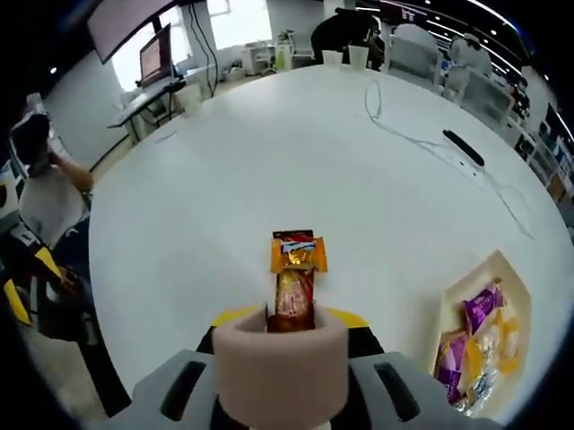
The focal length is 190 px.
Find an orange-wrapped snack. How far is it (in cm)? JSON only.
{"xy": [296, 250], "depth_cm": 13.5}
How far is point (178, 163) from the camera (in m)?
0.282
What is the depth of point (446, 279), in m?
0.138
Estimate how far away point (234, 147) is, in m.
0.283
